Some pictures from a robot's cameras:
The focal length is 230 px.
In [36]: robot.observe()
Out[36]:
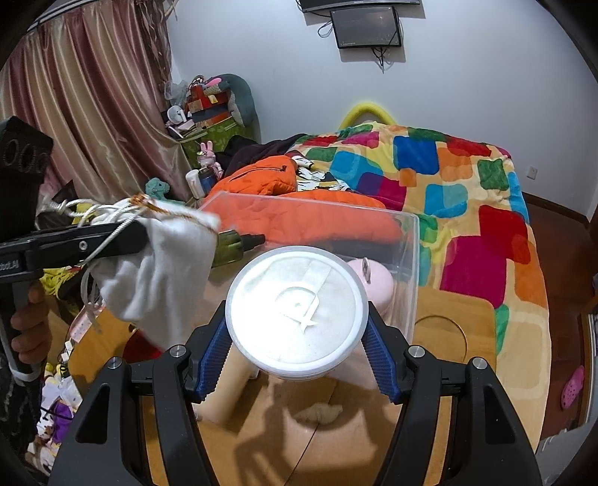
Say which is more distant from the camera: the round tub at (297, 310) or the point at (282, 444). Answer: Farther: the point at (282, 444)
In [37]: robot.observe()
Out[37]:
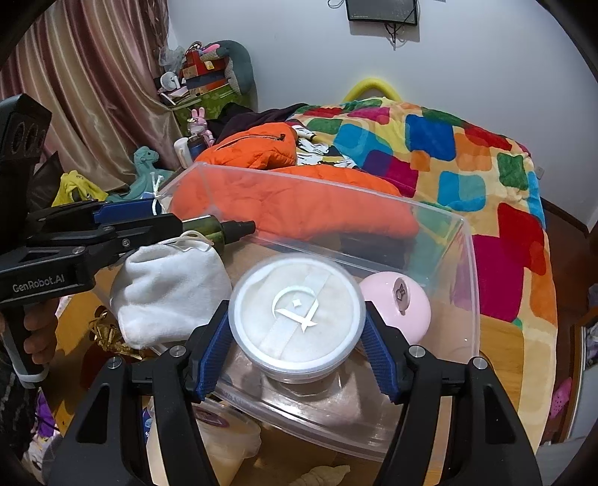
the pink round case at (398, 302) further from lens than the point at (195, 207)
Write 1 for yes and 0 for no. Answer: 0
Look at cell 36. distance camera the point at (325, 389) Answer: I'd estimate 169 mm.
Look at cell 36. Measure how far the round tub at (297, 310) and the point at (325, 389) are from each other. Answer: ~121 mm
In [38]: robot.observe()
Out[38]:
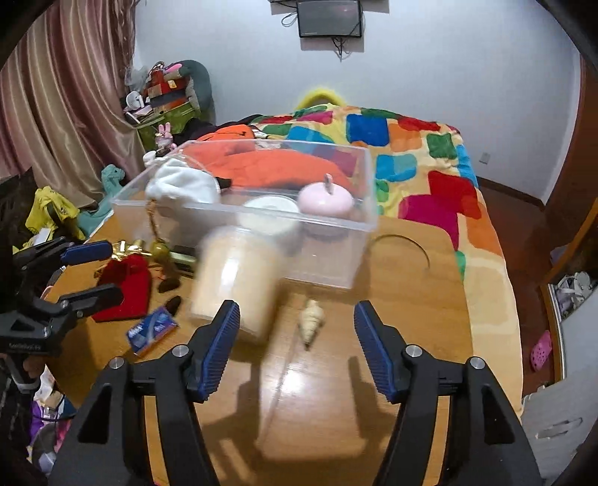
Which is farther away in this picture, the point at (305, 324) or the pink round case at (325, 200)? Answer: The pink round case at (325, 200).
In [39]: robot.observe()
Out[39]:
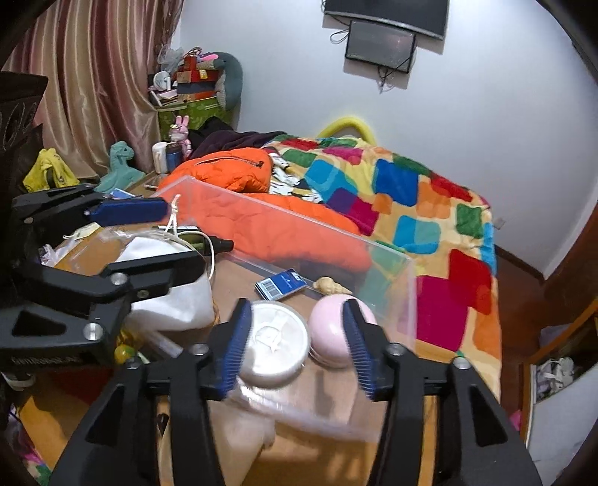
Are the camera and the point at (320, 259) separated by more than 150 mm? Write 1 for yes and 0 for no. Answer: 1
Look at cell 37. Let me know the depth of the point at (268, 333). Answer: 91 mm, roughly.
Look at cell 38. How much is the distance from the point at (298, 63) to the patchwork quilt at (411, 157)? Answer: 1215 mm or so.
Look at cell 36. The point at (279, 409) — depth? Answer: Its depth is about 161 mm.
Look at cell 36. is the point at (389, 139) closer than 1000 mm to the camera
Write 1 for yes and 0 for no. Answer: 1
